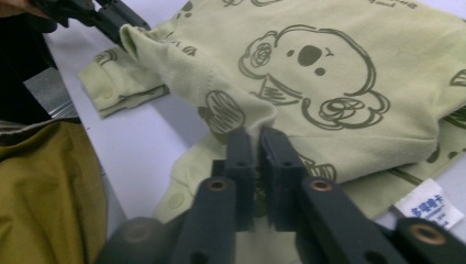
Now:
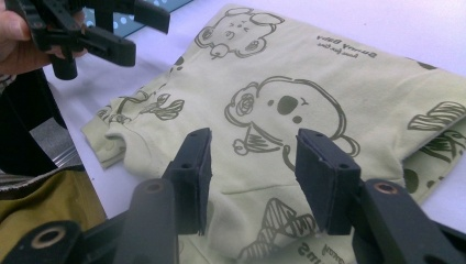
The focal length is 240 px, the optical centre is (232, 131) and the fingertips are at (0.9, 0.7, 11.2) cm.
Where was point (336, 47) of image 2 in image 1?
out of view
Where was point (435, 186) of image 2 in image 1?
[457, 157]
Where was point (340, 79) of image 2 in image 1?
[372, 28]
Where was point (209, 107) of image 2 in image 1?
[221, 58]
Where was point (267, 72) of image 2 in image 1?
[288, 20]
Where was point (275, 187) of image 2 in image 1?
[292, 138]
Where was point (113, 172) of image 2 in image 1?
[112, 121]
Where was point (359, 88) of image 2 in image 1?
[395, 38]
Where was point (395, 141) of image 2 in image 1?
[432, 98]
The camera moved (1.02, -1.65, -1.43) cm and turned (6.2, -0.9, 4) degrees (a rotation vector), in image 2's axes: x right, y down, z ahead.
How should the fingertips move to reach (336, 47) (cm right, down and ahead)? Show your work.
Same point in image 1: out of view, so can't triangulate
Depth ≈ 18.8 cm
Right of the camera ≈ 8.3 cm
Down from the camera ≈ -6.6 cm
Offset = (right, down, depth) − fingertips = (8.3, -6.6, 18.8) − (0.9, 0.7, 11.2) = (7.4, -7.3, 7.6) cm
Between the fingers? no
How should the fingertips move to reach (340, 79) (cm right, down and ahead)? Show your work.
Same point in image 1: (372, 28)
Lens distortion: small
Corrected for the turn = (372, 28) rotated by (-6.2, 0.9, -4) degrees = (365, 48)
Parallax in y = 48 − 79 = -31 px
Pixels from centre = 48 − 131 = -83 px
Depth = (focal length × move down − pixels from centre × move ahead) ÷ parallax = (240 × (-1.65) − (-83) × (-1.43)) ÷ (-31) = (-396 − 118.69) ÷ (-31) = -514.69 ÷ (-31) = 16.6 cm
Right of the camera = (x − centre x) × depth ÷ focal length = (340 − 232) × 16.6 ÷ 240 = 7.5 cm
Down from the camera = (y − centre y) × depth ÷ focal length = (79 − 131) × 16.6 ÷ 240 = -3.6 cm
Offset = (right, down, depth) − fingertips = (7.5, -3.6, 16.6) − (0.9, 0.7, 11.2) = (6.6, -4.3, 5.4) cm
Between the fingers? no
